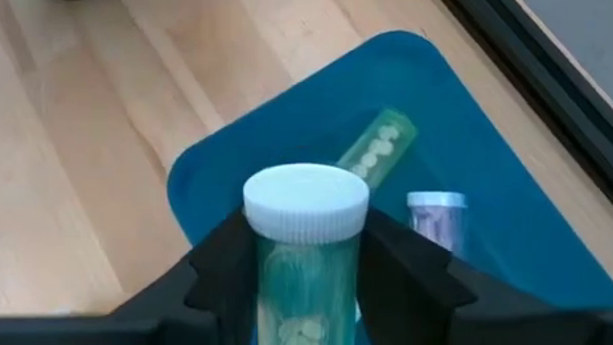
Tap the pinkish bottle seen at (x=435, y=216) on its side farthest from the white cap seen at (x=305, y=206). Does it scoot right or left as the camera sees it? left
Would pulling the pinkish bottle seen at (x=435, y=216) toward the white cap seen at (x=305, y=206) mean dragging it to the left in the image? yes
